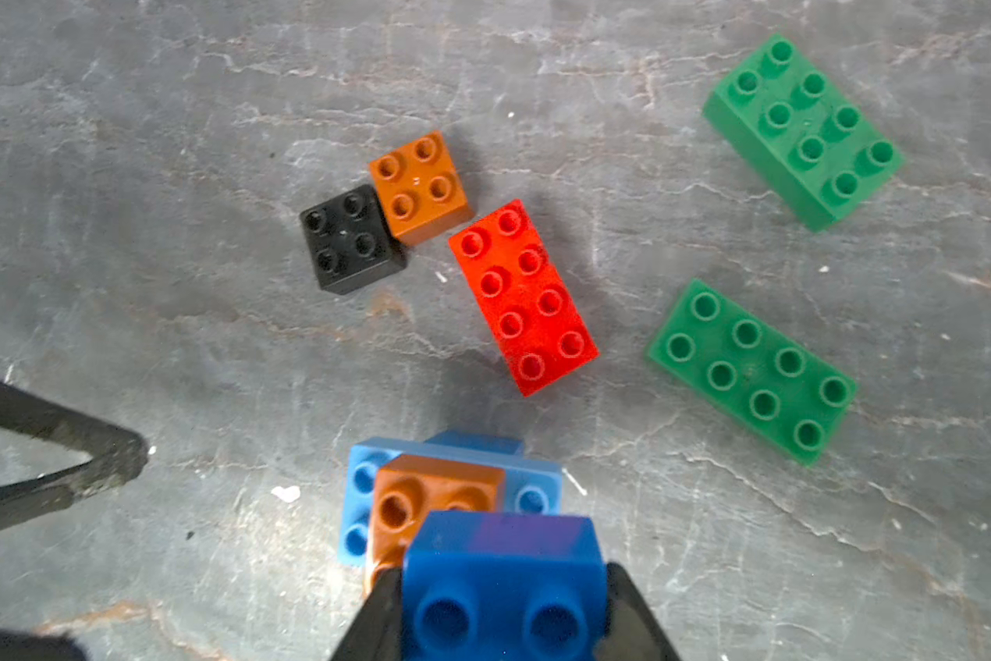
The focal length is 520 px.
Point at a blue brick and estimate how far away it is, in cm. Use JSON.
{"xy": [505, 577], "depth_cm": 8.1}
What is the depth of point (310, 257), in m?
0.230
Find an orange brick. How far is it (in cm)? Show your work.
Location: (417, 183)
Endpoints: (381, 206), (455, 175)
Size in pixels = sqrt((455 - 381)^2 + (206 - 175)^2) = 80 px
Physical size: about 3.1 cm
Distance from the camera = focal length * physical size / size in pixels = 520 * 3.1 / 80 = 20.1 cm
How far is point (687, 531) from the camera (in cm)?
19.6
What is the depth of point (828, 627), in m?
0.186
